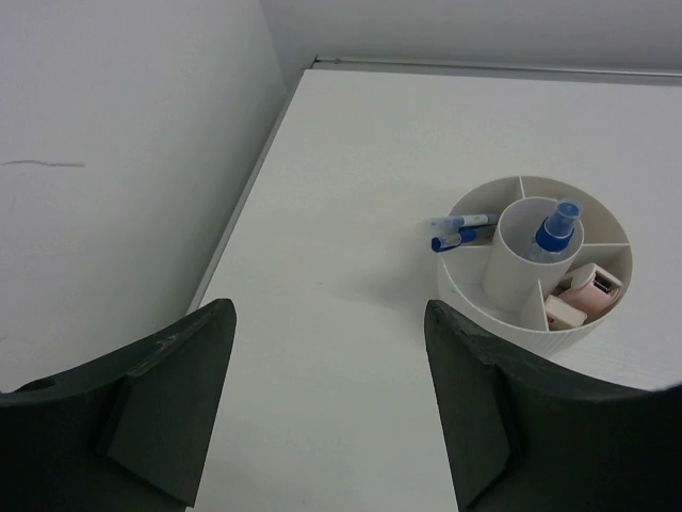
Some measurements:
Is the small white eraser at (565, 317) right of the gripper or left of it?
right
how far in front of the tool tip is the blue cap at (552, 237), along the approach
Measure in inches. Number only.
4.6
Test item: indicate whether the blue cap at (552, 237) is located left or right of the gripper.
right
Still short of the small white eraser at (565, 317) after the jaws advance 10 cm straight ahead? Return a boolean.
false
